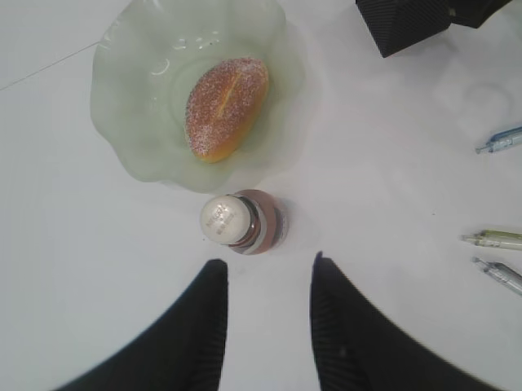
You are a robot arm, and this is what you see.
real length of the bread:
11.1 cm
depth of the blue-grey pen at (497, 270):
37.2 cm
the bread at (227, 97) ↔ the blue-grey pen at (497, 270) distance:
29.7 cm
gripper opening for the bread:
6.7 cm
